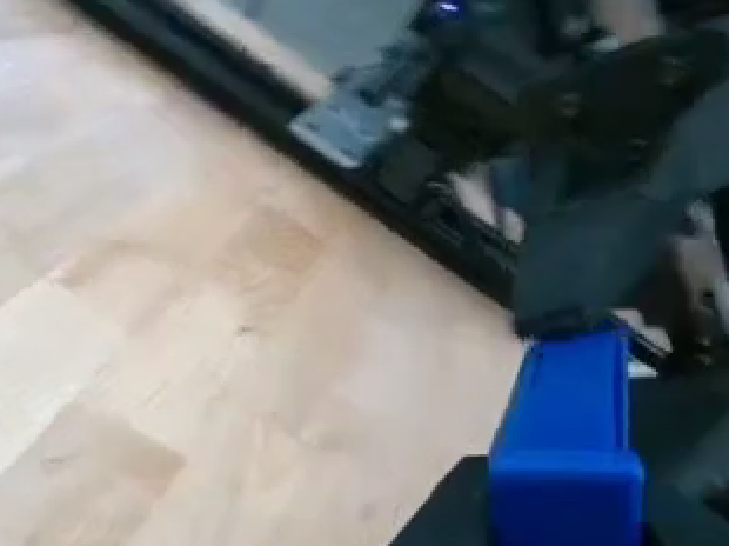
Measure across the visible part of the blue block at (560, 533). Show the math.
Actual size ~ 1.6 cm
Edges: (492, 533), (640, 533)
Size in pixels = 640 - 492 = 148 px
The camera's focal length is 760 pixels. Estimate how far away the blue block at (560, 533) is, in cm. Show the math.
Depth = focal length * actual size / size in pixels = 760 * 1.6 / 148 = 8.2 cm
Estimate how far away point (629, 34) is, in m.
0.177
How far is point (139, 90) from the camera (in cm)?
47.6
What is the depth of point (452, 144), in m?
0.540
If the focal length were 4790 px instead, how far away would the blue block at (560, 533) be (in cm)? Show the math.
Depth = focal length * actual size / size in pixels = 4790 * 1.6 / 148 = 51.8 cm
